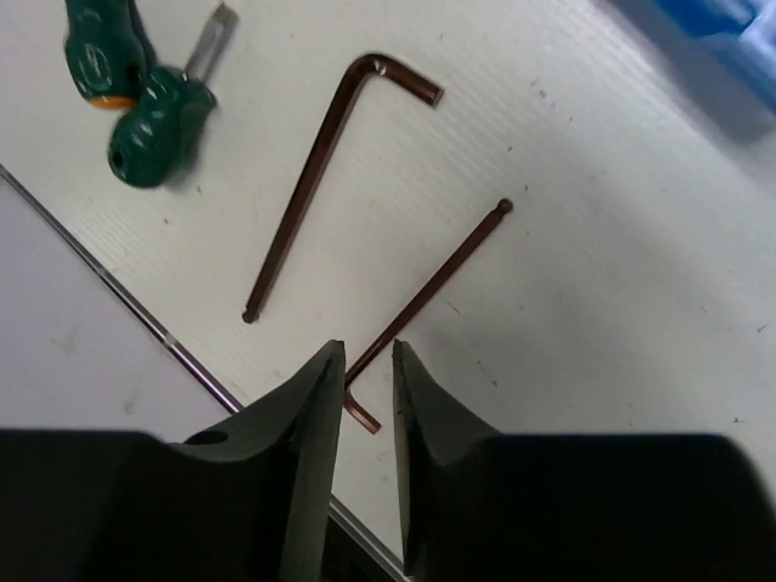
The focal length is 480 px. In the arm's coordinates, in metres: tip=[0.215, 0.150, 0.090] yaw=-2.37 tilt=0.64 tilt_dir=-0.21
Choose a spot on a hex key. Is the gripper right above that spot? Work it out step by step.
Hex key: pixel (370, 66)
Where the gripper would land: (439, 277)
Offset right in the image ≈ -0.032 m
Offset up in the image ≈ 0.089 m
Image right, in the arm's axes = (cos(yaw), sin(yaw)) = (cos(-2.37), sin(-2.37)) = (-0.717, -0.697)
Image up, in the arm's axes = (-sin(yaw), cos(yaw)) = (0.697, -0.717)
Move = offset right * image right + offset up * image up = -0.032 * (-0.717, -0.697) + 0.089 * (0.697, -0.717) = (0.085, -0.042) m
New position = tip + move = (0.215, 0.150) + (0.085, -0.042) = (0.300, 0.108) m
Distance to move = sqrt(0.085^2 + (-0.042)^2) = 0.095 m
Lined up (within 0.02 m)? 0.095 >= 0.02, so no
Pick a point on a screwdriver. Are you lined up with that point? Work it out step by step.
Screwdriver: pixel (154, 138)
Where the gripper would land: (439, 277)
Offset right in the image ≈ -0.134 m
Offset up in the image ≈ 0.058 m
Image right, in the arm's axes = (cos(yaw), sin(yaw)) = (cos(-2.37), sin(-2.37)) = (-0.717, -0.697)
Image up, in the arm's axes = (-sin(yaw), cos(yaw)) = (0.697, -0.717)
Move = offset right * image right + offset up * image up = -0.134 * (-0.717, -0.697) + 0.058 * (0.697, -0.717) = (0.137, 0.052) m
New position = tip + move = (0.215, 0.150) + (0.137, 0.052) = (0.352, 0.202) m
Distance to move = sqrt(0.137^2 + 0.052^2) = 0.147 m
Lined up (within 0.02 m)? 0.147 >= 0.02, so no
